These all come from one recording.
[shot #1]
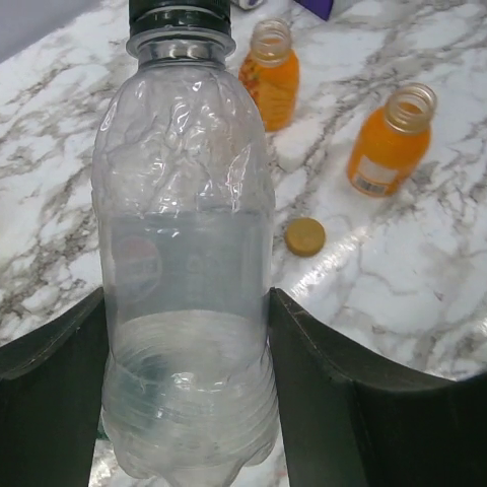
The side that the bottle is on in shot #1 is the right.
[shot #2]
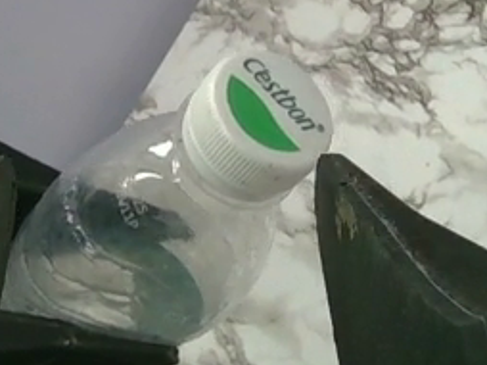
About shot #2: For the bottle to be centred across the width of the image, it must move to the right.
